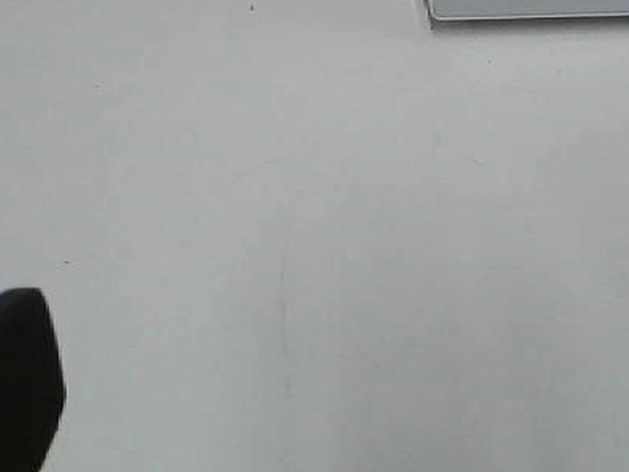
### Next, the distance between the spot at (x=254, y=293) and the spot at (x=343, y=292). Report lengths in mm. Number only.
46

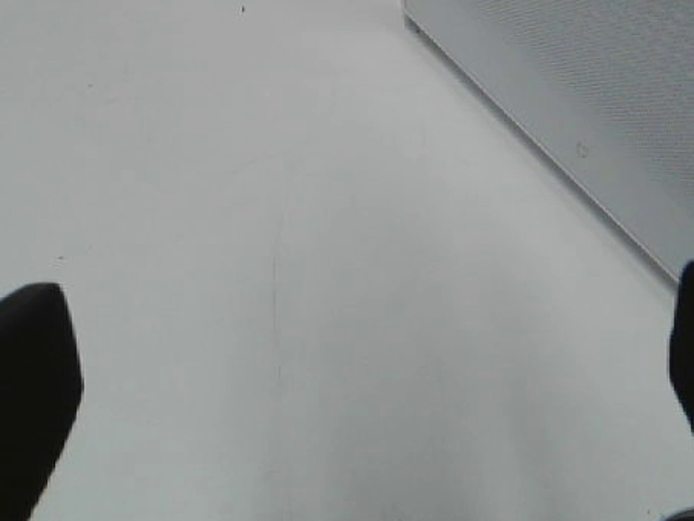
### Next, the distance between the spot at (x=688, y=518) and the spot at (x=157, y=81). Report lengths in mm. Number only.
387

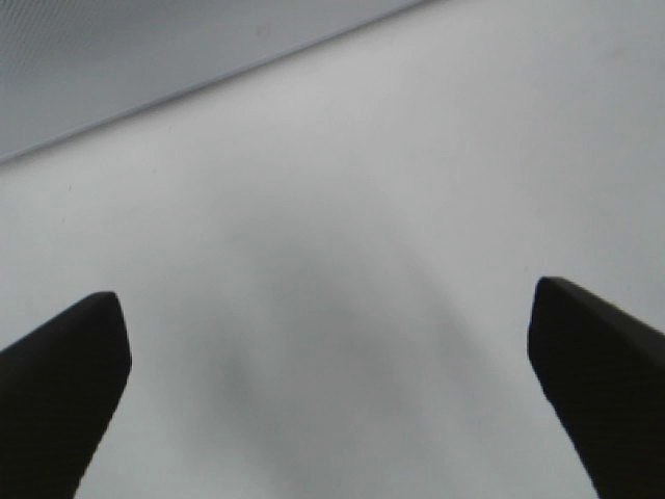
### Next, the distance between the spot at (x=128, y=89) and the spot at (x=234, y=44). Report lengths in mm. Number only.
64

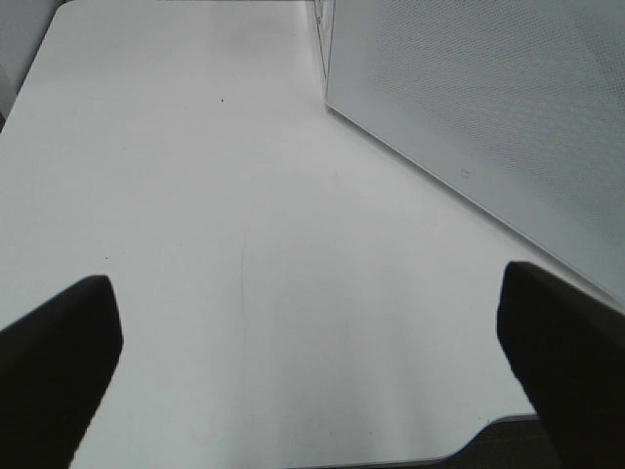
### Next, the distance between the spot at (x=151, y=302) and the spot at (x=109, y=425). Report lengths in mm. Number only.
92

